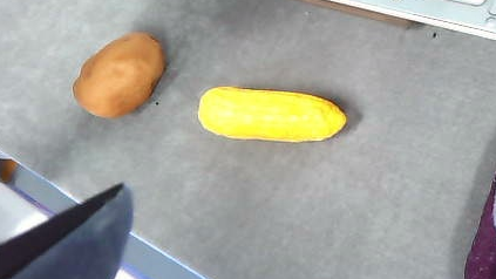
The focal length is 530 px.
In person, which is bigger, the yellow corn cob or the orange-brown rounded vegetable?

yellow corn cob

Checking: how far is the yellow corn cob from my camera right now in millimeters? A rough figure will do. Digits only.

421

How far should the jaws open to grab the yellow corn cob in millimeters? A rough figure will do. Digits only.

41

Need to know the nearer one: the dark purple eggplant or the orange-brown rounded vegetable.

dark purple eggplant

